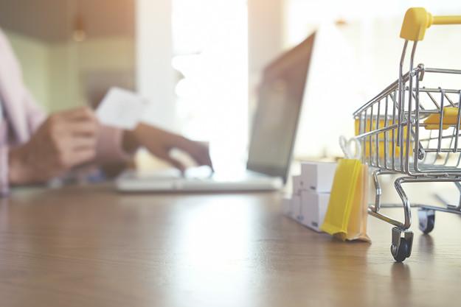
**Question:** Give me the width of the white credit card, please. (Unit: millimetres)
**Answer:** 75 mm

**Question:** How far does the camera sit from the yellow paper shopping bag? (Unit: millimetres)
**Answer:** 554 mm

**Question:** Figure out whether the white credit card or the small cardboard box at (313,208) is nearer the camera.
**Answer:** the small cardboard box

